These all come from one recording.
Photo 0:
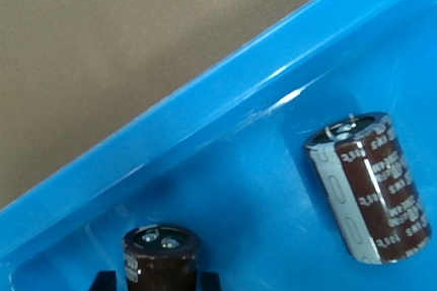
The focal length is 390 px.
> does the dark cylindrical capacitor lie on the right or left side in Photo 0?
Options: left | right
right
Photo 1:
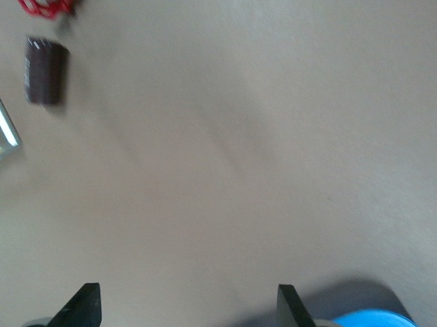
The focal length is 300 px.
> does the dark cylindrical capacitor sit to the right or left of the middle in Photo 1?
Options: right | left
left
